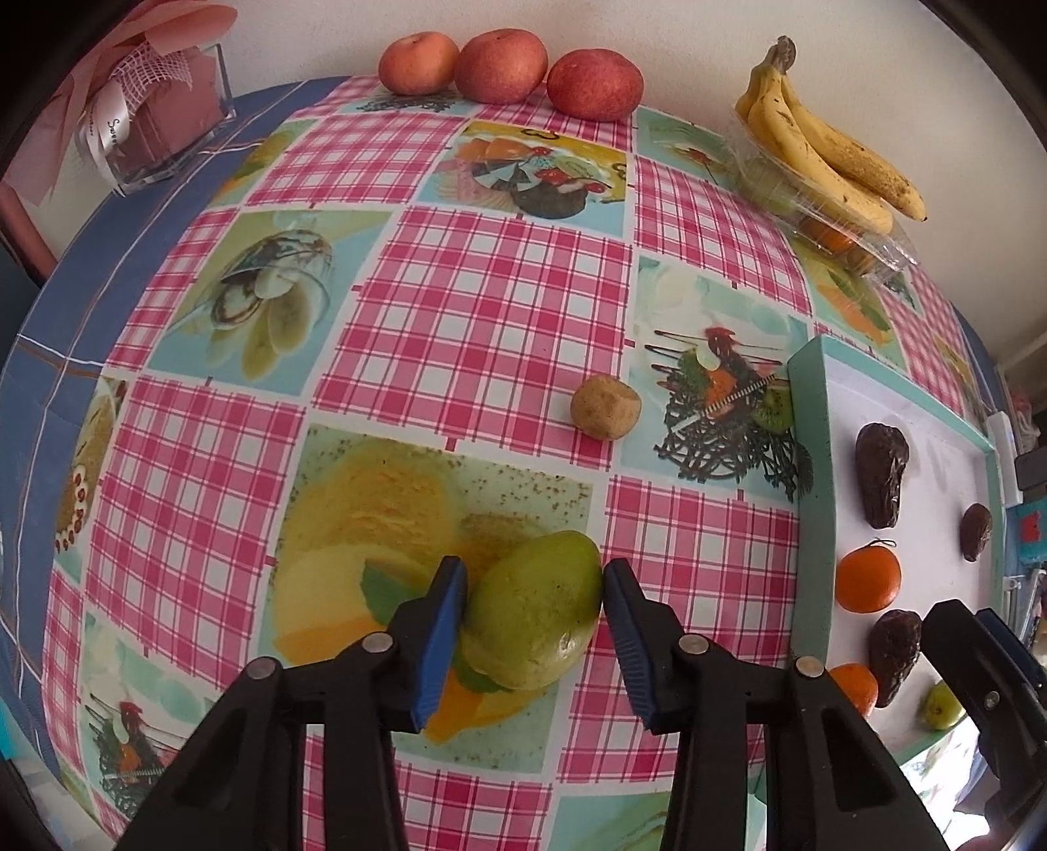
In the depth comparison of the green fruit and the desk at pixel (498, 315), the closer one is the green fruit.
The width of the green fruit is 3.8cm.
